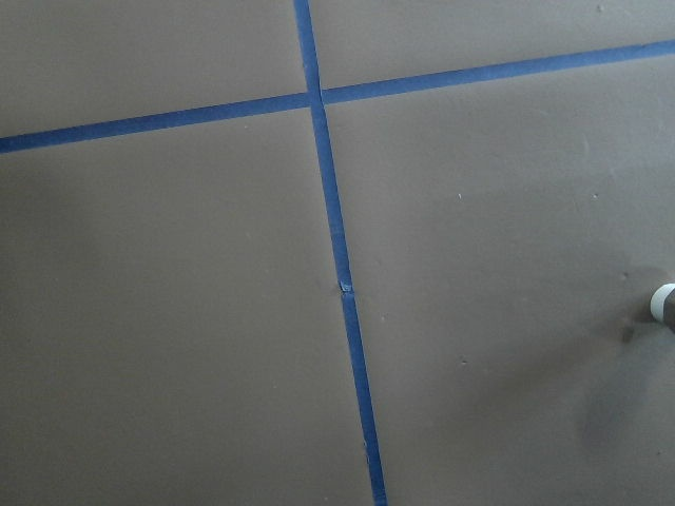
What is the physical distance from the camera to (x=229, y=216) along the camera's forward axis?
337mm

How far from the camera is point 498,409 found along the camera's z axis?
368 millimetres

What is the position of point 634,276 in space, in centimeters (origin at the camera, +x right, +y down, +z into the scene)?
(22.0, 1.5, 36.3)

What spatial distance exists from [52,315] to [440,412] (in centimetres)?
28.4

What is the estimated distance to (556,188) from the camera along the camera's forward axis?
0.351 metres

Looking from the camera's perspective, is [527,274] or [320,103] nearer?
[320,103]

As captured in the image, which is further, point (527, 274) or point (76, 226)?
point (527, 274)

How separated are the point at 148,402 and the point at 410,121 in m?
0.270

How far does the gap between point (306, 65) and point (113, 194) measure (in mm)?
156

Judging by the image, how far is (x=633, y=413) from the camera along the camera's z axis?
1.236 ft

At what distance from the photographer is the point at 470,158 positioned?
0.344m

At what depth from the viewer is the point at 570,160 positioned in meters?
0.349

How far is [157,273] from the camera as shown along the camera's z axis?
33.9 centimetres

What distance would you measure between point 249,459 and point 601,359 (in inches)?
10.75

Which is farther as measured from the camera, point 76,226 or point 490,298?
point 490,298

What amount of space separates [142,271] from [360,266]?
15.0 centimetres

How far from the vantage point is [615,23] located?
1.115 feet

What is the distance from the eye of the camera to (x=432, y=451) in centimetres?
36.9

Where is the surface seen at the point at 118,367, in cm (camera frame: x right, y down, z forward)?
(-15.4, 7.8, 34.4)

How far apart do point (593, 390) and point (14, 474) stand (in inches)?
16.89

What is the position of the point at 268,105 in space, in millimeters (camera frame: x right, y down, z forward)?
(-47, -101, 331)
